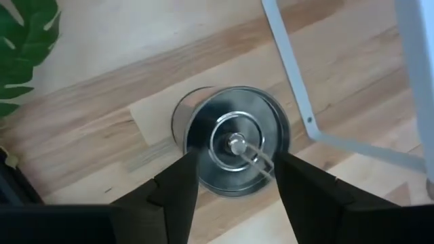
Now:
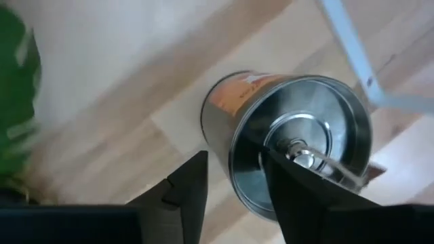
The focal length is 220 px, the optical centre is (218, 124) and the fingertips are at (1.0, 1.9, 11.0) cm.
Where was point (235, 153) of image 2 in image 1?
[189, 133]
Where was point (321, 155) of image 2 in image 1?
[255, 148]
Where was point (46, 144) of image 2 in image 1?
[29, 108]
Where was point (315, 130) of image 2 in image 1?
[252, 128]
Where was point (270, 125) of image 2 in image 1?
[218, 119]
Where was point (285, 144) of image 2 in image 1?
[229, 135]
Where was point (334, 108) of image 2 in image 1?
[268, 116]
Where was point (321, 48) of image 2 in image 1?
[276, 84]
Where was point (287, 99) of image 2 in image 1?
[232, 101]
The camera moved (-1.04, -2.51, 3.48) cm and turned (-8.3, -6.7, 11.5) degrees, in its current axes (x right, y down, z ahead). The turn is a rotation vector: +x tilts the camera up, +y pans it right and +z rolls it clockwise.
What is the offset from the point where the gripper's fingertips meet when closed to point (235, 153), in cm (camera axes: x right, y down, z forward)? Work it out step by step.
In image 1: (189, 133)
Lens distortion: small
With the camera's turn undone = (189, 133) rotated by (8.3, 6.7, -11.5) degrees = (214, 104)
Disparity in y = 104 - 153 = -49 px
Pixels from centre = 104 - 124 = -20 px
Depth = (focal length · move down - pixels from centre · move ahead) / disparity = (220 · (-2.51) - (-20) · 3.48) / (-49) = (-552.2 - (-69.6)) / (-49) = -482.6 / (-49) = 9.8 cm
Right of the camera = (x - centre x) · depth / focal length = (235 - 218) · 9.8 / 220 = 0.8 cm
Down from the camera = (y - centre y) · depth / focal length = (153 - 124) · 9.8 / 220 = 1.3 cm
Offset = (right, down, depth) - fingertips = (0.8, 1.3, 9.8) - (1.0, 1.9, 11.0) = (-0.2, -0.6, -1.2) cm
Is that point where the fingertips would close? yes
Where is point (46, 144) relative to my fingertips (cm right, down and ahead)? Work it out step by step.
In image 1: (29, 108)
Lens distortion: small
With the camera's turn undone = (29, 108) rotated by (8.3, 6.7, -11.5) degrees = (66, 111)
Disparity in y = 111 - 144 = -33 px
Pixels from centre = 111 - 124 = -13 px
Depth = (focal length · move down - pixels from centre · move ahead) / disparity = (220 · (-2.51) - (-13) · 3.48) / (-33) = (-552.2 - (-45.24)) / (-33) = -506.96 / (-33) = 15.4 cm
Right of the camera ≈ -12.2 cm
Down from the camera ≈ 1.5 cm
Offset = (right, down, depth) - fingertips = (-12.2, 1.5, 15.4) - (1.0, 1.9, 11.0) = (-13.2, -0.4, 4.4) cm
Is that point where the fingertips would close? no
